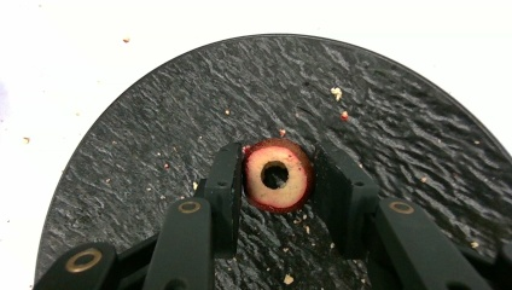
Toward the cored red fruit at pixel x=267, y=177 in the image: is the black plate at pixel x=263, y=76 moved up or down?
down
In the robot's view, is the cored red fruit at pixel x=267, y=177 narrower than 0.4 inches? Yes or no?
no
